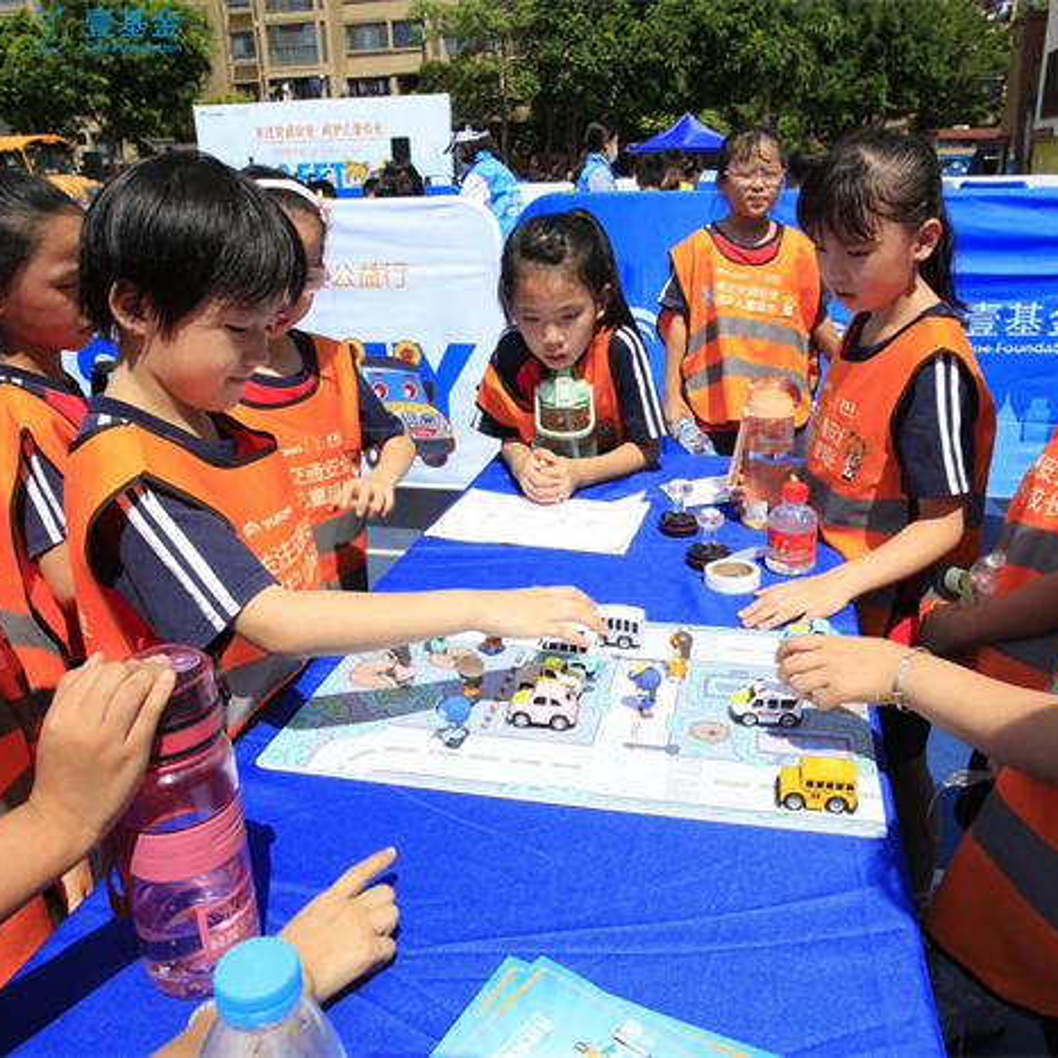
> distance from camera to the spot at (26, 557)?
127.5 cm
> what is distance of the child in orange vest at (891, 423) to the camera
132.0 cm
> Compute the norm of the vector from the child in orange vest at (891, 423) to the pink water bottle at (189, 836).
96.9 cm
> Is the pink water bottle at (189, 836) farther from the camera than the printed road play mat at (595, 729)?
No
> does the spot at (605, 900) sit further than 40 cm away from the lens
Yes
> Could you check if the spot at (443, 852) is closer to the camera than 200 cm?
Yes
